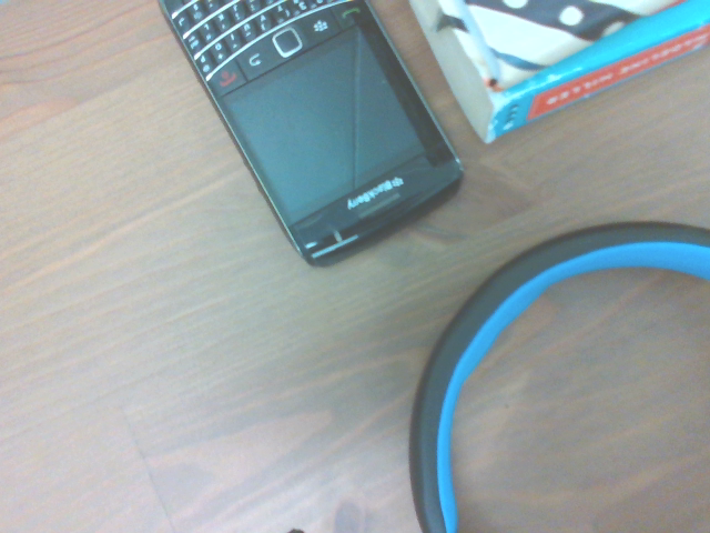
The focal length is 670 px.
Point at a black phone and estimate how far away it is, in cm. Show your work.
Pixel: (323, 123)
Opposite edges: (234, 138), (394, 47)
Size in pixels = √((394 - 234)² + (138 - 47)²) = 184 px
Actual size ≈ 5.7 cm
Distance = focal length · actual size / size in pixels = 670 · 5.7 / 184 = 20.8 cm
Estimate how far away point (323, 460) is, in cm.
20.9
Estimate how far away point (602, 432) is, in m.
0.212
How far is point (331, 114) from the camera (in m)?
0.207
